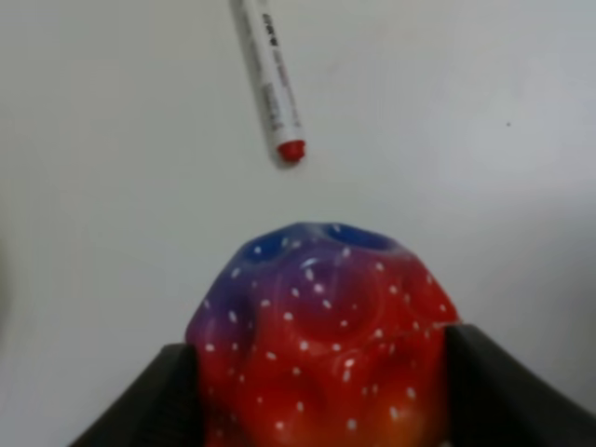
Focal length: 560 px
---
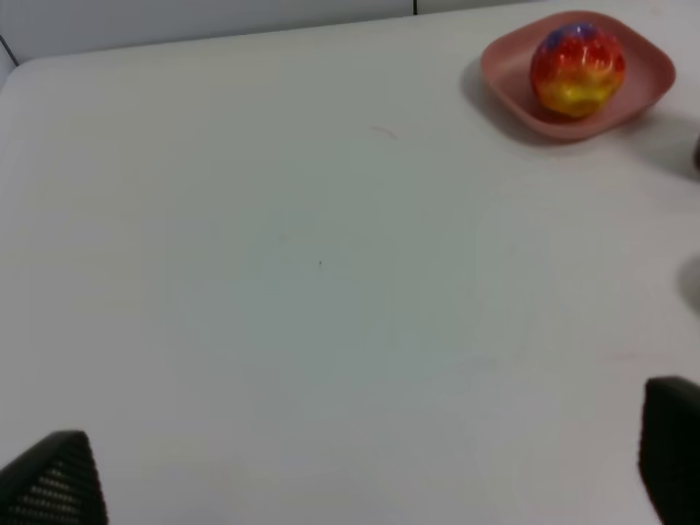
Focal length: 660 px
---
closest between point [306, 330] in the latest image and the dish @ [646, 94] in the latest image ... point [306, 330] in the latest image
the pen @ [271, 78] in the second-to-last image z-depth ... 30.4 centimeters
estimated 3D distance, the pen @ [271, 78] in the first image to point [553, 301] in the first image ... 18.4 centimeters
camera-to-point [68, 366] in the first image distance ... 27.6 centimeters
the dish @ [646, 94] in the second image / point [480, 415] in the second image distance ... 32.4 centimeters
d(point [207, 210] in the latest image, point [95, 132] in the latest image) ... 14.9 centimeters
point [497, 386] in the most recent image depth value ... 39.2 centimeters
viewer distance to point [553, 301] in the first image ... 28.5 centimeters
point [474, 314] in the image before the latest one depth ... 28.3 centimeters
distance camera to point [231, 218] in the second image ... 49.8 centimeters
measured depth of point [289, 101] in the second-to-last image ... 30.1 centimeters
